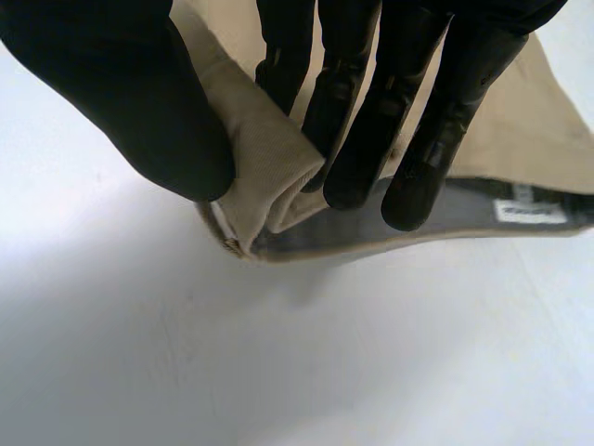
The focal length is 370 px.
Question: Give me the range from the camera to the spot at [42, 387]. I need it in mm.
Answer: 263 mm.

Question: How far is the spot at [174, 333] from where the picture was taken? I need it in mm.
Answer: 284 mm.

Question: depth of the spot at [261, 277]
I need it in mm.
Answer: 303 mm.

